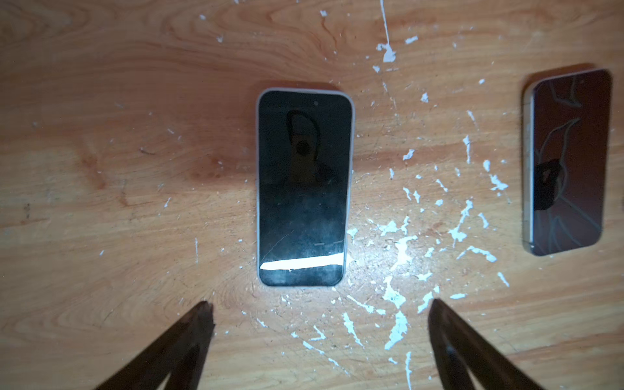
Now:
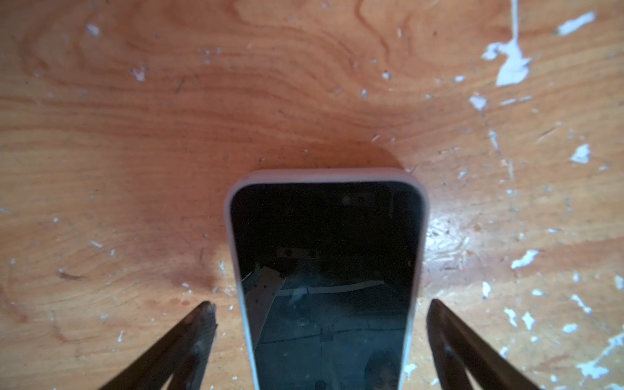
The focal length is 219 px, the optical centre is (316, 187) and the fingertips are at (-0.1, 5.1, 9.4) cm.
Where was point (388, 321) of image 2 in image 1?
[337, 191]
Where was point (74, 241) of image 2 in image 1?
[157, 128]
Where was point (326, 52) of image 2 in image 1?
[309, 39]
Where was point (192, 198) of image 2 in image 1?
[235, 106]
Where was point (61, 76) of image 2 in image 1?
[179, 35]
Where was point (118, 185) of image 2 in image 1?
[194, 95]
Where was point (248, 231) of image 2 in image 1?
[266, 119]
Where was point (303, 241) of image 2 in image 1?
[293, 130]
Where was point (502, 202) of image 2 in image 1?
[393, 120]
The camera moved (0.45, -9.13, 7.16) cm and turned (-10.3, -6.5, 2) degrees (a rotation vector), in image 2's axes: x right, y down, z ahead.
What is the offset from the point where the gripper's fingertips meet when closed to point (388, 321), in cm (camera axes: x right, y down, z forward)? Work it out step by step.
Match in image 1: (337, 191)
Lens distortion: small
Corrected for the turn = (337, 191) rotated by (10.3, 6.5, -2) degrees = (362, 150)
Disparity in y = 150 − 321 = -171 px
Pixels from centre = 150 − 187 = -37 px
Depth = (focal length × move down − pixels from centre × move ahead) ÷ disparity = (219 × (-9.13) − (-37) × 7.16) ÷ (-171) = (-1999.47 − (-264.92)) ÷ (-171) = -1734.55 ÷ (-171) = 10.1 cm
Right of the camera ≈ 3.3 cm
Down from the camera ≈ 5.7 cm
From the fingertips = (right, down, depth) − fingertips = (3.3, 5.7, 10.1) − (-0.1, 5.1, 9.4) = (3.4, 0.6, 0.7) cm
Between the fingers? maybe
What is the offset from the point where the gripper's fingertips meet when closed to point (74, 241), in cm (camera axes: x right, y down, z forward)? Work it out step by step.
Match in image 1: (157, 128)
Lens distortion: small
Corrected for the turn = (157, 128) rotated by (10.3, 6.5, -2) degrees = (181, 95)
Disparity in y = 95 − 241 = -146 px
Pixels from centre = 95 − 187 = -92 px
Depth = (focal length × move down − pixels from centre × move ahead) ÷ disparity = (219 × (-9.13) − (-92) × 7.16) ÷ (-146) = (-1999.47 − (-658.72)) ÷ (-146) = -1340.75 ÷ (-146) = 9.2 cm
Right of the camera ≈ -10.2 cm
Down from the camera ≈ 2.1 cm
From the fingertips = (right, down, depth) − fingertips = (-10.2, 2.1, 9.2) − (-0.1, 5.1, 9.4) = (-10.1, -3.0, -0.2) cm
Between the fingers? no
